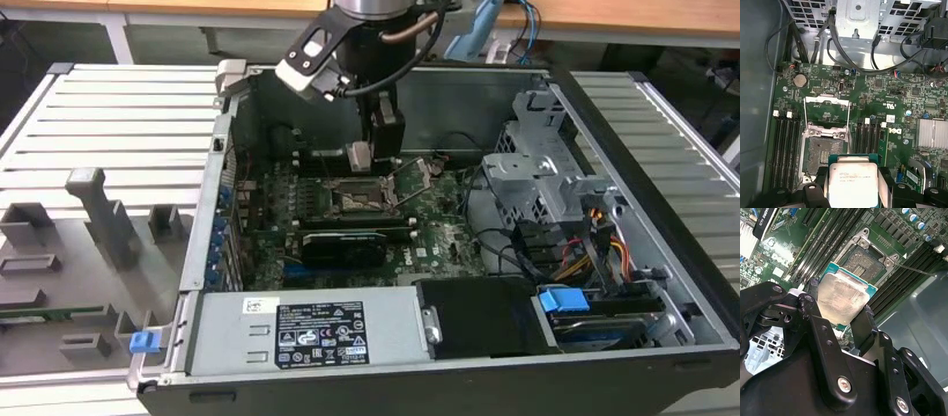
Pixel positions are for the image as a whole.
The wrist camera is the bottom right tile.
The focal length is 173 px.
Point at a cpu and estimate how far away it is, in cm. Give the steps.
Position in the image: (842, 298)
Edges: (818, 283), (861, 309)
Apparent size = √((861 - 818)² + (309 - 283)²) = 50 px
Physical size ≈ 4.2 cm
Depth = focal length × physical size / apparent size = 173 × 4.2 / 50 = 14.5 cm
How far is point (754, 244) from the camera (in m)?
0.22
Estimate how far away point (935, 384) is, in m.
0.09
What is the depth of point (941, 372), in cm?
17.3
